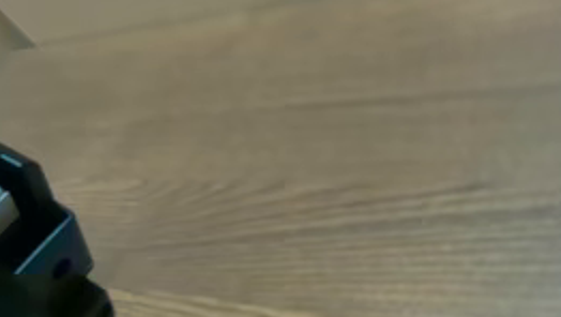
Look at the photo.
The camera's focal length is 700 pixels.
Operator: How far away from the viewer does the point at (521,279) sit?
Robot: 44.9 centimetres
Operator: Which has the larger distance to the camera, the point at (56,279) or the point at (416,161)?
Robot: the point at (416,161)
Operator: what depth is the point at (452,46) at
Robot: 61.7 centimetres
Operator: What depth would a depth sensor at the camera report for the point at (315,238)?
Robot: 55.9 centimetres
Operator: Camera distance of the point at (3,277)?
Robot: 14.6 centimetres
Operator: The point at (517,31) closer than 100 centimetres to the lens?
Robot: yes
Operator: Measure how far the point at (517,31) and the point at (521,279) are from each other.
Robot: 23.6 centimetres
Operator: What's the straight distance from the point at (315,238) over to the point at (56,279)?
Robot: 38.9 centimetres
